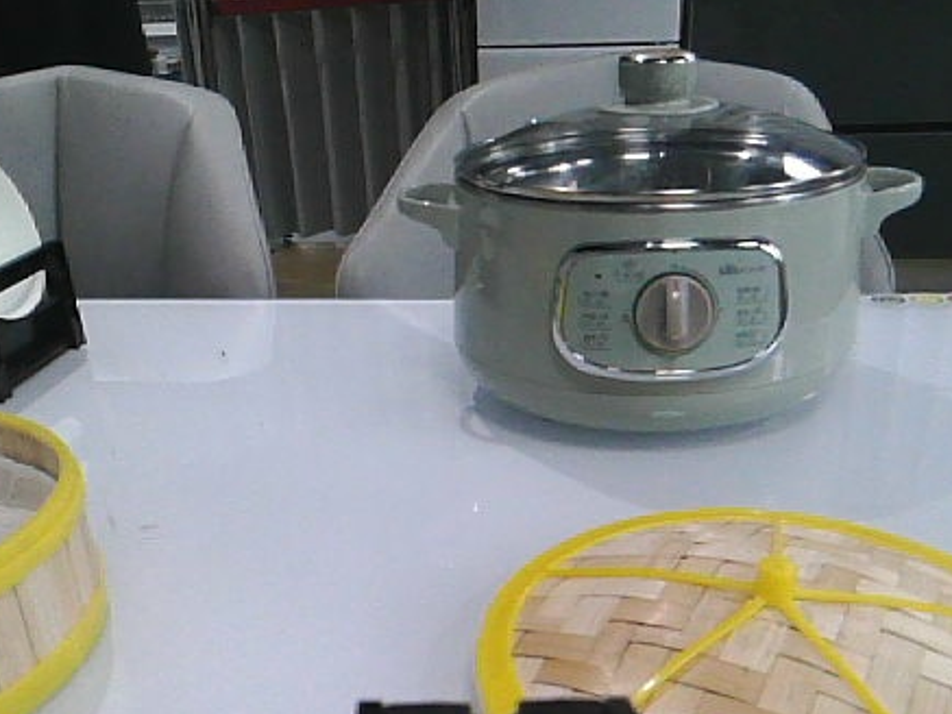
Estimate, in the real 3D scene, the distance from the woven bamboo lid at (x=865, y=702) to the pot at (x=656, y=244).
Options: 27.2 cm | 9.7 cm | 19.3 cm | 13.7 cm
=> 27.2 cm
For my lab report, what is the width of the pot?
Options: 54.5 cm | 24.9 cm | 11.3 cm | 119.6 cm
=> 24.9 cm
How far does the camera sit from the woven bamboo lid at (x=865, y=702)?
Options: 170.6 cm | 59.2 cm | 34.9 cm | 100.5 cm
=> 34.9 cm
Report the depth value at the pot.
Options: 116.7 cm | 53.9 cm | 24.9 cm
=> 53.9 cm
